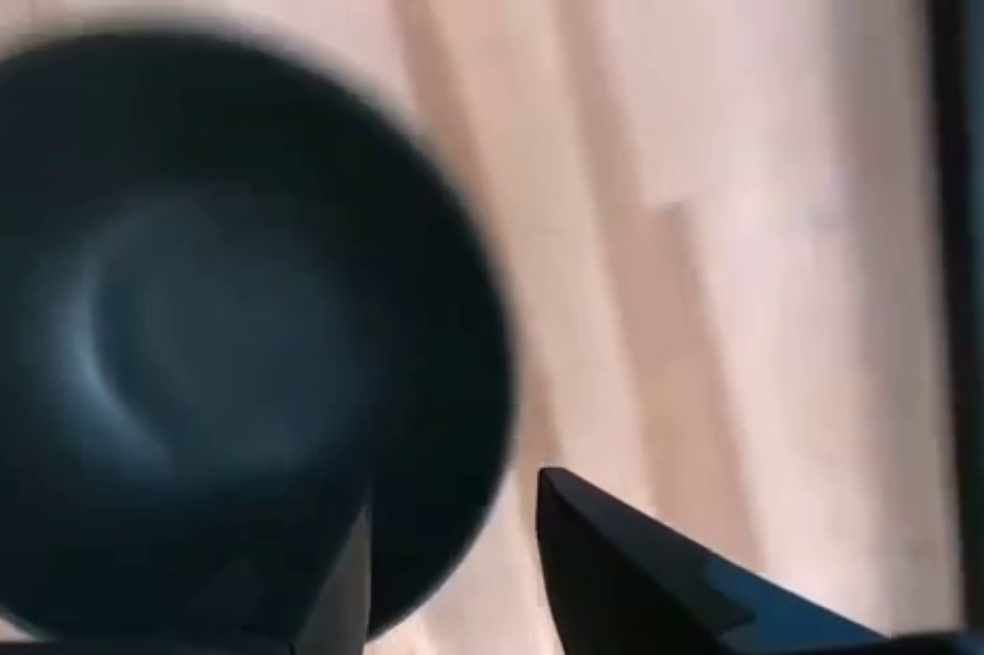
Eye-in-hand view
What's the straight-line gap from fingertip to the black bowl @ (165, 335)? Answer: 12.8 centimeters
